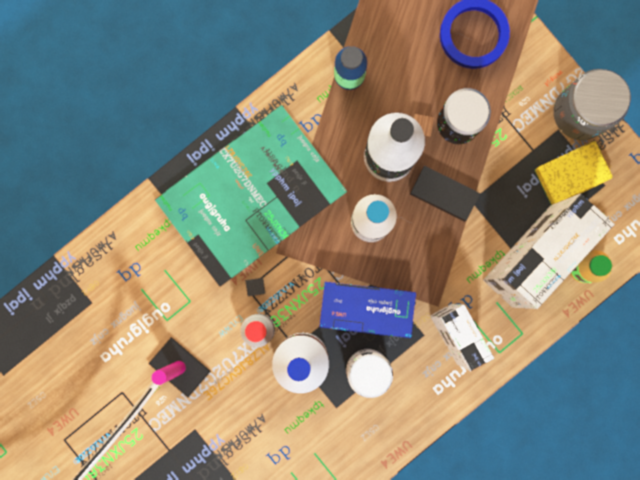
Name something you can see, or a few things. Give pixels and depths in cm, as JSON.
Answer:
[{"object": "bottle", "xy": [300, 363], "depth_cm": 156.1}]

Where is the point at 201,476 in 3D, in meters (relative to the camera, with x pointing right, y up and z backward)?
(-0.177, -0.353, -1.854)

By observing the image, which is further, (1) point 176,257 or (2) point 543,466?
(2) point 543,466

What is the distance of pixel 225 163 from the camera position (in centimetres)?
185.7

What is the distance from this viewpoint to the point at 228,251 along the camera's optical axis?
6.074ft

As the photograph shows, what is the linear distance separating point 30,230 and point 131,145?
0.269 m

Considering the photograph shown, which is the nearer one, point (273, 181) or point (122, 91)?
point (273, 181)

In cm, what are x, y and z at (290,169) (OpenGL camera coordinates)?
(-4.4, 10.5, -185.7)

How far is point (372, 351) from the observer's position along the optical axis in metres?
1.793

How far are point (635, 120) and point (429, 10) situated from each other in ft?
2.688

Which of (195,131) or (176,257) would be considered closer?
(176,257)

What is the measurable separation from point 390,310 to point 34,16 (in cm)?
117.1

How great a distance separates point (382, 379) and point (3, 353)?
1.892 ft

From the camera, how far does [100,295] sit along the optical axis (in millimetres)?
1866

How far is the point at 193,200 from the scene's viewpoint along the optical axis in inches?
73.03

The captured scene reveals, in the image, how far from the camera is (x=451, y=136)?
181.4 centimetres

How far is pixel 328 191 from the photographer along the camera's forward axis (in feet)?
6.087

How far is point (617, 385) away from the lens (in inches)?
99.09
